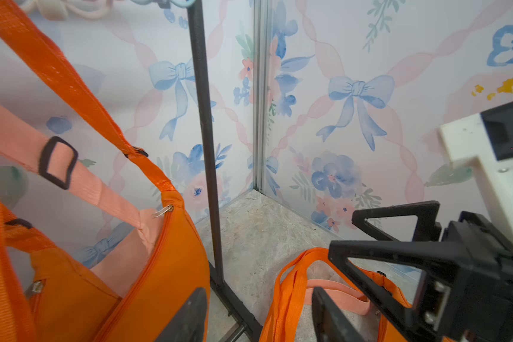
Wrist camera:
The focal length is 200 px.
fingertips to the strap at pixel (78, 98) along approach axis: 12.7cm
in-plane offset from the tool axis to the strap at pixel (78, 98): 16.1cm left; 7.0cm up
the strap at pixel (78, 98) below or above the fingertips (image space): above
